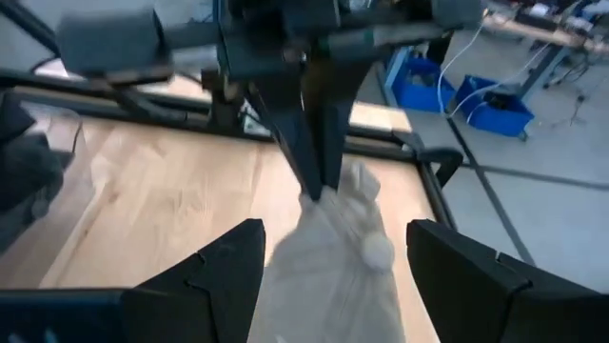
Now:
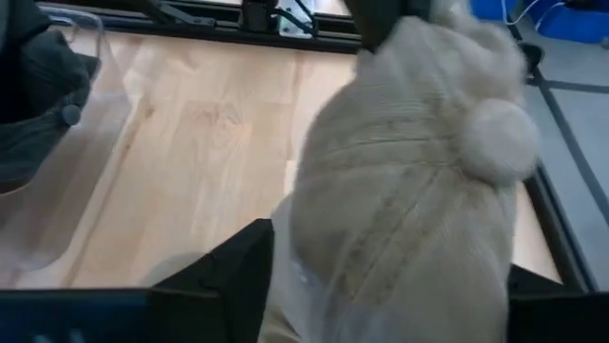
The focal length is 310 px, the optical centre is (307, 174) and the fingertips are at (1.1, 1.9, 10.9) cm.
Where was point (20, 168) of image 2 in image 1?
out of view
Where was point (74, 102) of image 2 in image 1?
[45, 196]
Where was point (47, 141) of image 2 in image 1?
[11, 235]
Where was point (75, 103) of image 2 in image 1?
[46, 197]
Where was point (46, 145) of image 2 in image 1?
[9, 238]
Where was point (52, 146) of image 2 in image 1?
[15, 238]
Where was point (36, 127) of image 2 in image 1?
[5, 221]
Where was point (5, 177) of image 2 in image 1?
out of view
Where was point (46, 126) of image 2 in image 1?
[13, 220]
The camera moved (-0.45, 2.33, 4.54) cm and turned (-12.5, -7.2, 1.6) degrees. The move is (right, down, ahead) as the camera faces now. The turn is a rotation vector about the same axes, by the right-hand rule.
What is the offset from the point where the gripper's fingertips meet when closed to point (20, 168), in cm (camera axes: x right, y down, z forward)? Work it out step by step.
Match in image 1: out of view, so can't triangulate
Depth ≈ 22.8 cm
Right of the camera ≈ -21.4 cm
Down from the camera ≈ -0.5 cm
Offset = (right, down, depth) − fingertips = (-21.4, -0.5, 22.8) − (1.1, 1.9, 10.9) = (-22.5, -2.4, 11.9) cm
Between the fingers? no
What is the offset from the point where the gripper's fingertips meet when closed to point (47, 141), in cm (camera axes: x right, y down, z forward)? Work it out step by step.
Match in image 1: (11, 235)
Lens distortion: small
Without the rotation = (11, 235) rotated by (12.5, 7.2, -1.6) degrees = (83, 171)
Parallax in x = 83 − 47 = 36 px
Pixels from centre = 83 − 307 = -224 px
Depth = (focal length × move right − pixels from centre × move ahead) / parallax = (310 × (-0.45) − (-224) × 4.54) / 36 = (-139.5 − (-1016.96)) / 36 = 877.46 / 36 = 24.4 cm
Right of the camera ≈ -20.8 cm
Down from the camera ≈ -2.6 cm
Offset = (right, down, depth) − fingertips = (-20.8, -2.6, 24.4) − (1.1, 1.9, 10.9) = (-21.9, -4.5, 13.5) cm
Between the fingers? no
